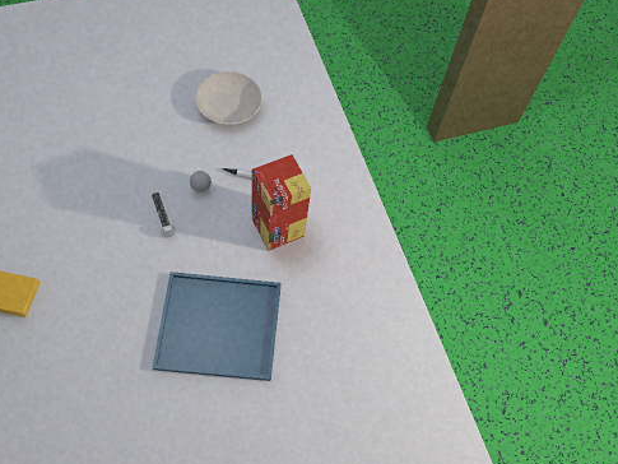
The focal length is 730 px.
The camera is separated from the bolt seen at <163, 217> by 1.42 m.
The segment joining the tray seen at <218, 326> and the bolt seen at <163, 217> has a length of 0.25 m.
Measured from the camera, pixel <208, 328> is 1.34 m away.
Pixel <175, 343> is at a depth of 1.32 m.
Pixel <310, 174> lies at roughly 1.51 m from the camera.
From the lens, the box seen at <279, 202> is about 1.27 m away.
